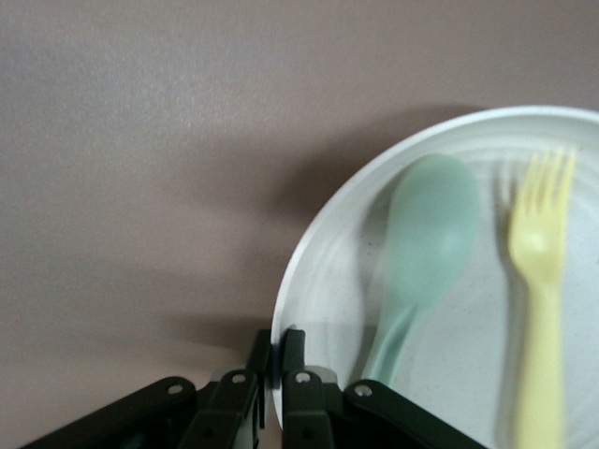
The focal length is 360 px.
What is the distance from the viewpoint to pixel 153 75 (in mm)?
145

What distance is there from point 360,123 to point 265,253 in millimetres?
70

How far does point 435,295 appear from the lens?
0.162 metres

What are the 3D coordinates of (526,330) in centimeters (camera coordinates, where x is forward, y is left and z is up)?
(17.7, -11.0, -5.0)

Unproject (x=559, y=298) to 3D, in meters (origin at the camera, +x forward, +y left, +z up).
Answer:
(0.173, -0.123, -0.034)

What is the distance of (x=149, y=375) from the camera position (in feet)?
0.568

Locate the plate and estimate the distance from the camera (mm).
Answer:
(440, 375), 181 mm

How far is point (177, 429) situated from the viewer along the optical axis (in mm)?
108

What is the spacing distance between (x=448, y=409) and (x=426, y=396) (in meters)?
0.015

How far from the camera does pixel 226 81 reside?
5.78 inches

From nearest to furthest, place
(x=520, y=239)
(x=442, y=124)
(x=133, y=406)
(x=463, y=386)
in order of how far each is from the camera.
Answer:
(x=133, y=406) → (x=442, y=124) → (x=520, y=239) → (x=463, y=386)

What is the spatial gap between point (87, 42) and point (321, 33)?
92 mm

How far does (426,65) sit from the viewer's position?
0.488 feet

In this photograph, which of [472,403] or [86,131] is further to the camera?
[472,403]

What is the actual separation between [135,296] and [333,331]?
0.302 ft

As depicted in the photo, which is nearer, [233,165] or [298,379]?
[298,379]

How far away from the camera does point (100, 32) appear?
0.462ft

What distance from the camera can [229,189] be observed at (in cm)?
15.6
